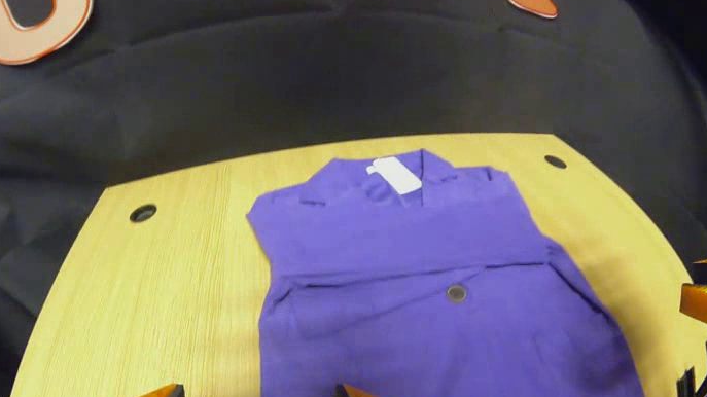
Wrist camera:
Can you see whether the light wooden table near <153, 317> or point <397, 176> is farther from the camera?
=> point <397, 176>
